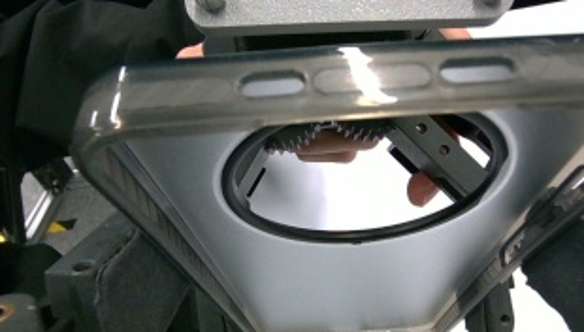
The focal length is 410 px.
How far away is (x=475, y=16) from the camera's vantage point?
0.245 feet

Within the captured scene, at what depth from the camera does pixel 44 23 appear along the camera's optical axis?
0.30 metres

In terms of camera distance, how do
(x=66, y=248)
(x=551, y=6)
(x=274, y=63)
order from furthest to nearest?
(x=66, y=248), (x=551, y=6), (x=274, y=63)

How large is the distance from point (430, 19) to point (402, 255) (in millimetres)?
48

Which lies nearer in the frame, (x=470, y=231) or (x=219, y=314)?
(x=470, y=231)

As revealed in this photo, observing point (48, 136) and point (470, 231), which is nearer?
point (470, 231)

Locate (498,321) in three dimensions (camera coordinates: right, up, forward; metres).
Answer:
(0.057, -0.043, 0.107)

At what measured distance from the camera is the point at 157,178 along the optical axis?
0.06 m

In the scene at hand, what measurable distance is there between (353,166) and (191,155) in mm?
285

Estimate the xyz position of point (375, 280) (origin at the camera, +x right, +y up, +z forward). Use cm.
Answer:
(2.0, -2.7, 9.6)

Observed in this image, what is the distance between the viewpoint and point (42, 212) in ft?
4.42

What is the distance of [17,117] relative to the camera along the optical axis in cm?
32.4

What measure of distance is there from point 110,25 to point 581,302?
0.31 metres

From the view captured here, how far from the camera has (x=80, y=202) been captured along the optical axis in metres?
1.39

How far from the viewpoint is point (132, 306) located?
7.4 centimetres

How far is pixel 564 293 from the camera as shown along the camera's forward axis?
3.08 inches

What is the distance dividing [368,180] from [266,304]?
0.22 m

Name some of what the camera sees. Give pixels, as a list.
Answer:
- phone case (377, 227)
